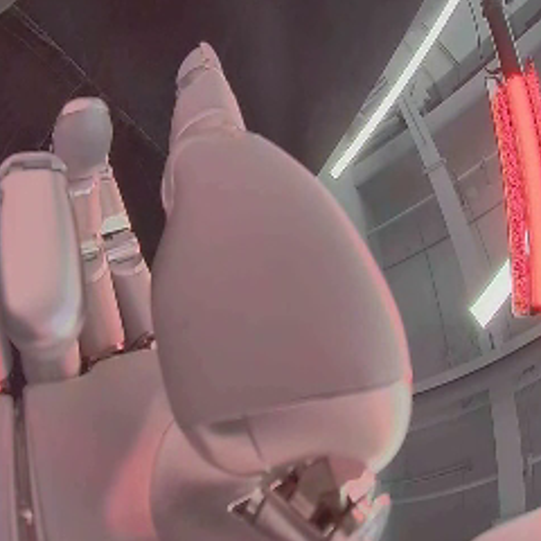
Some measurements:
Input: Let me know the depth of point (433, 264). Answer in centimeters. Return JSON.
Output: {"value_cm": 267.9}
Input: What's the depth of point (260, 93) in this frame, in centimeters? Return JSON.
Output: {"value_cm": 101.4}
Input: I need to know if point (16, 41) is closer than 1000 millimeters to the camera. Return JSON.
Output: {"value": true}
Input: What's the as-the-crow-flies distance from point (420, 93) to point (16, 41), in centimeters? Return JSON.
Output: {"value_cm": 343.7}
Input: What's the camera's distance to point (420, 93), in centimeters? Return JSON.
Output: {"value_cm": 288.0}
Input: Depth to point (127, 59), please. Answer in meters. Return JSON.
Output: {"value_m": 0.782}
